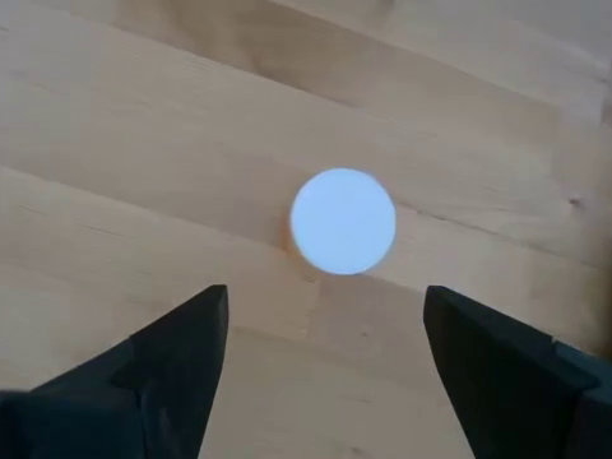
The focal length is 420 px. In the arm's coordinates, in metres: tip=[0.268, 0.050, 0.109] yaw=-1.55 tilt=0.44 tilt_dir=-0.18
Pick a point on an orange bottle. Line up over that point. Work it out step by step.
Orange bottle: pixel (342, 222)
Spot straight below the gripper: (289, 274)
Error right in the image ≈ 0.016 m
Error up in the image ≈ 0.025 m
Image right, in the arm's axes = (cos(yaw), sin(yaw)) = (cos(-1.55), sin(-1.55)) = (0.021, -1.000)
Image up, in the arm's axes = (-sin(yaw), cos(yaw)) = (1.000, 0.021)
Move = error right × image right + error up × image up = 0.016 × (0.021, -1.000) + 0.025 × (1.000, 0.021) = (0.025, -0.015) m
New position = tip + move = (0.268, 0.050) + (0.025, -0.015) = (0.293, 0.035) m
Distance to move = √(0.025² + (-0.015)²) = 0.029 m
Lined up before the move (within 0.02 m)? 0.029 ≥ 0.02, so no
